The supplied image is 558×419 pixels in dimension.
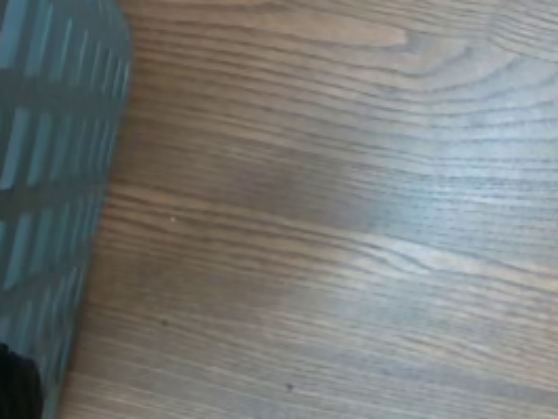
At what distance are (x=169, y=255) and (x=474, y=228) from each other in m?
0.18

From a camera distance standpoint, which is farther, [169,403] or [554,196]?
[169,403]

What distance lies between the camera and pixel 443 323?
40.5cm

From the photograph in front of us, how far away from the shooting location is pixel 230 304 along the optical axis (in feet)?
1.36

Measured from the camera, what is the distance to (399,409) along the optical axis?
1.349ft

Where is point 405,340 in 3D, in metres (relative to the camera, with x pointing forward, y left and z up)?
(0.408, -0.075, -0.077)

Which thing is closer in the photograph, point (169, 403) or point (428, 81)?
point (428, 81)

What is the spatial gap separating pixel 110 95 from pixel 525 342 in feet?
0.90

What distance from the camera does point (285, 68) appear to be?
0.40m

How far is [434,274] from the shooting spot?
403mm

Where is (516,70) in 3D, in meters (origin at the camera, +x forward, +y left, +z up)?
(0.391, -0.142, 0.083)

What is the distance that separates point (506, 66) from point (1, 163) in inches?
11.43

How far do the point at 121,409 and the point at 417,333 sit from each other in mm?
179

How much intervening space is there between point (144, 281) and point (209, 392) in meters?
0.08

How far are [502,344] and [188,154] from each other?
217 mm

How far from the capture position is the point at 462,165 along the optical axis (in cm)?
39.7

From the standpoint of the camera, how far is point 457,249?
401 mm

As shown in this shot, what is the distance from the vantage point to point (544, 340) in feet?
1.32

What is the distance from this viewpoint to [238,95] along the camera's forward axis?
15.89 inches

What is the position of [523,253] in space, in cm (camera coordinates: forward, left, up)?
(39.9, -14.6, -2.7)
